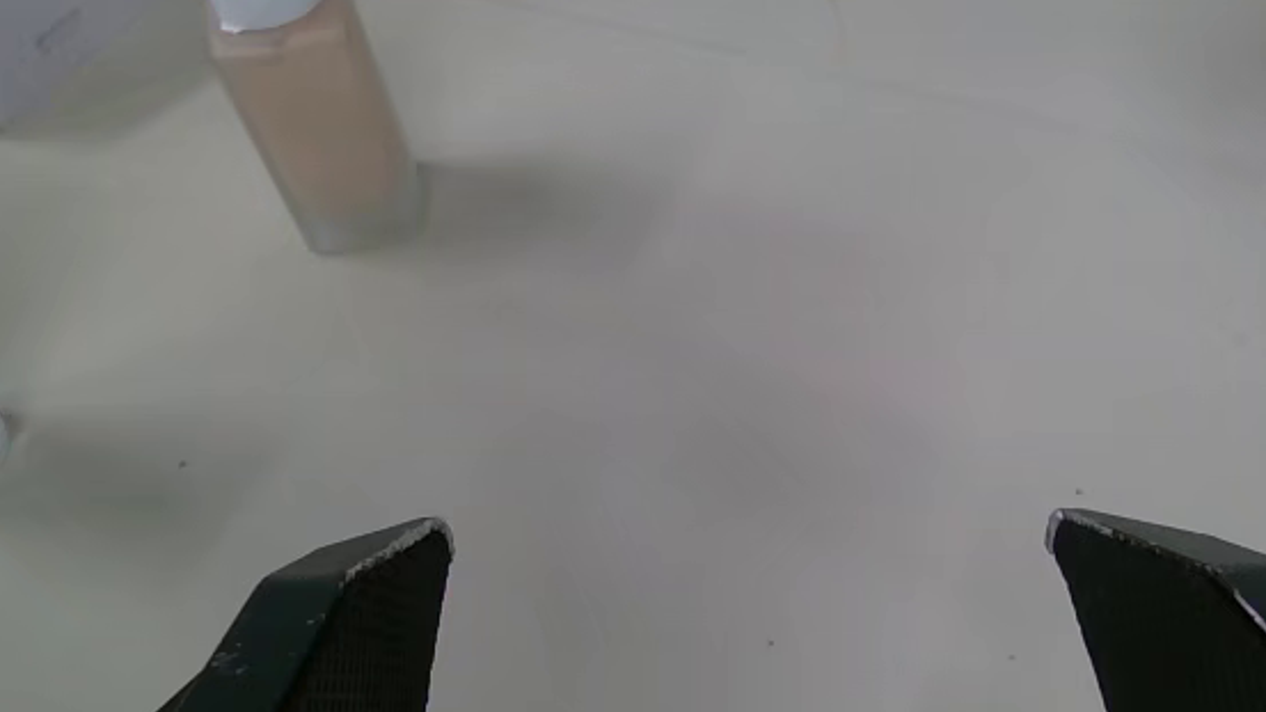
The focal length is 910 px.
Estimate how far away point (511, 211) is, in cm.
25.0
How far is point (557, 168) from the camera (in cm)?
25.7
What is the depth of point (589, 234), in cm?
24.3
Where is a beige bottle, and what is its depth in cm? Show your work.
Pixel: (289, 44)
Edges: (234, 100), (369, 48)
Size in pixels = sqrt((369 - 234)^2 + (100 - 48)^2) = 145 px
Actual size ≈ 3.4 cm
Depth = focal length * actual size / size in pixels = 910 * 3.4 / 145 = 21.3 cm
